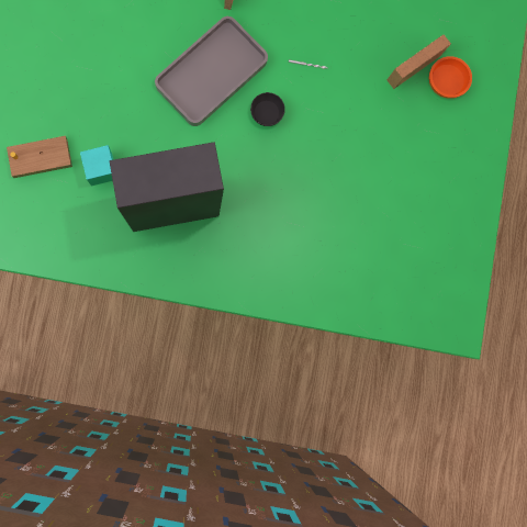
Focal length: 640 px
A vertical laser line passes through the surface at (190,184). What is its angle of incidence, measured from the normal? about 0°
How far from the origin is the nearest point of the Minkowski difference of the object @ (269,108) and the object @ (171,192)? about 11.9 centimetres
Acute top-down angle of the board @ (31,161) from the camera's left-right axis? about 12°
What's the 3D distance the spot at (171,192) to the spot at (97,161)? about 22.8 centimetres
